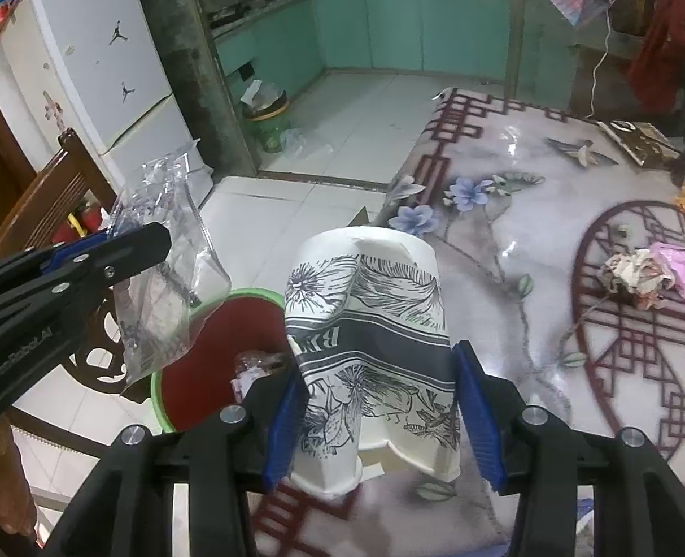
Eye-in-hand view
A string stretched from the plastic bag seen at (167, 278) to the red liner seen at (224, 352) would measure 441 mm.
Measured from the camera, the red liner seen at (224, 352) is 561 mm away.
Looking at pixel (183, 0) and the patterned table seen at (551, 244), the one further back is pixel (183, 0).
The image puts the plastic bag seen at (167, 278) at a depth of 154 mm.
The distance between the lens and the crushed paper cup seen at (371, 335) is 98 mm.
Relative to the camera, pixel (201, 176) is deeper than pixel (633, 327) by 1425 mm.
